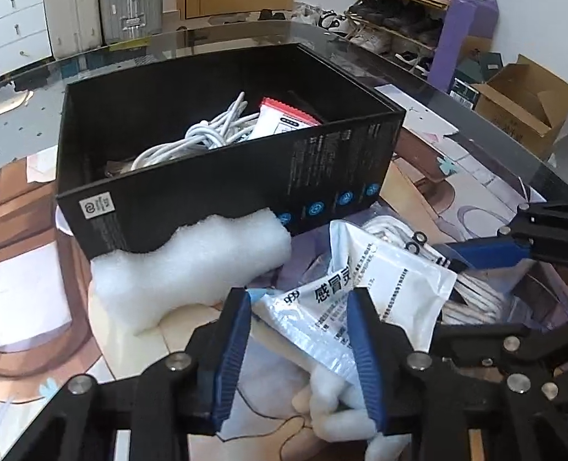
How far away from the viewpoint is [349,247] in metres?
0.156

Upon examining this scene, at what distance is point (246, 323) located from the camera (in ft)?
0.366

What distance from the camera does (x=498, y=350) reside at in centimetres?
11.3

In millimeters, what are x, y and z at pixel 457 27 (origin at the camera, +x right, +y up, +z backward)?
(716, 837, -1080)

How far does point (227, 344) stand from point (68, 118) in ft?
0.505

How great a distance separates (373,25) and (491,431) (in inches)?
74.59

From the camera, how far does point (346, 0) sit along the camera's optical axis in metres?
1.842

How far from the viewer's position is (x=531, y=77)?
1049mm

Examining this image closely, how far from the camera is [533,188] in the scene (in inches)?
10.55

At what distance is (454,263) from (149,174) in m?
0.161

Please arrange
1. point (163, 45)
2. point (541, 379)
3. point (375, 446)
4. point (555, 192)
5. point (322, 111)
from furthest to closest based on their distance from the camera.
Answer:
point (163, 45) > point (555, 192) > point (322, 111) > point (375, 446) > point (541, 379)

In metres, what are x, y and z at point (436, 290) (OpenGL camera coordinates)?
(0.071, -0.029, -0.145)

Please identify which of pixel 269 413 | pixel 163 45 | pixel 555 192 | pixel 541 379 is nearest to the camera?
pixel 541 379

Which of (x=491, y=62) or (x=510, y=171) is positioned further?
(x=491, y=62)

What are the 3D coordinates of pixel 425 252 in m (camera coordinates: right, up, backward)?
(0.077, -0.013, -0.173)

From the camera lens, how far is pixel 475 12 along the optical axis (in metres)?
0.995

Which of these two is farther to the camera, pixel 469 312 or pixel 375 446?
pixel 469 312

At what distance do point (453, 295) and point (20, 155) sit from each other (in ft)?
1.162

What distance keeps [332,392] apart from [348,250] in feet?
0.216

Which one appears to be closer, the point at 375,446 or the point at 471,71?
the point at 375,446

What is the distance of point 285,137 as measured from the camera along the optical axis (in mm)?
143

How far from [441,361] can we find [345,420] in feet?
0.173

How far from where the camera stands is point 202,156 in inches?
5.06
